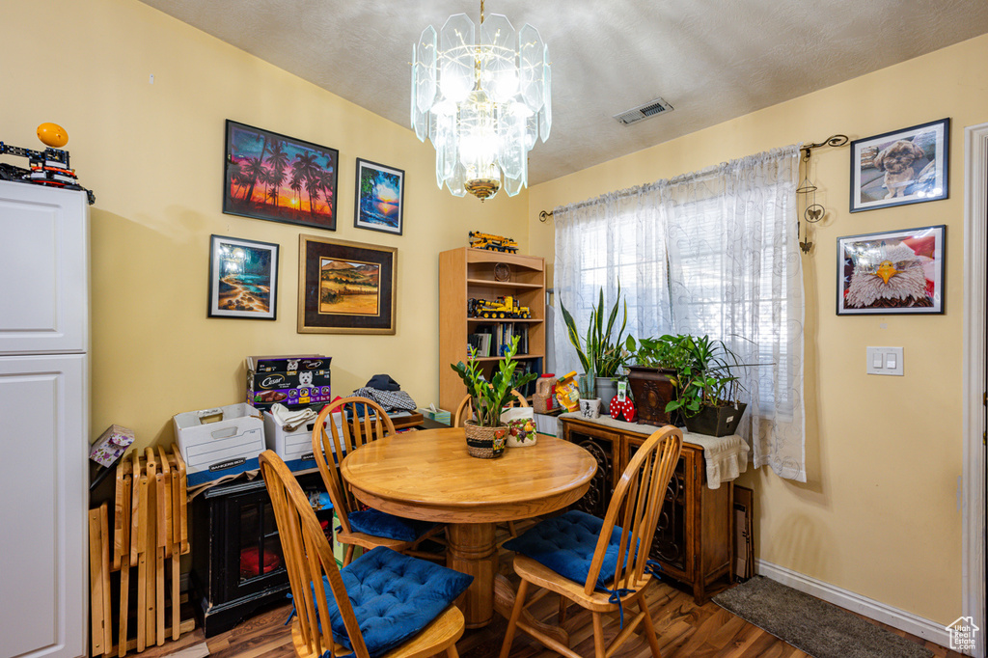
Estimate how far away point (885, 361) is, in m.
2.230
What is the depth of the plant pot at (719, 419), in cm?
247.5
